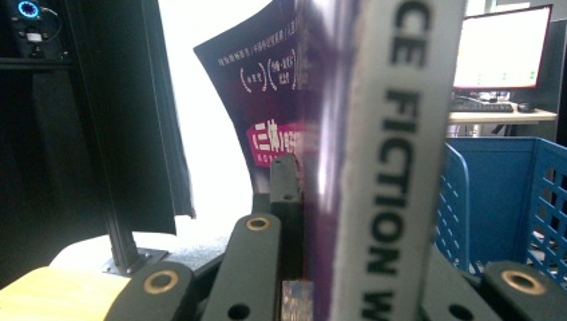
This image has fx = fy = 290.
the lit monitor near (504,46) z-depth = 1.400 m
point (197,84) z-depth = 1.772 m
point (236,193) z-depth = 1.961 m
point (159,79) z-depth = 1.671 m
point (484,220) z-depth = 0.300 m
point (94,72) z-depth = 1.302 m
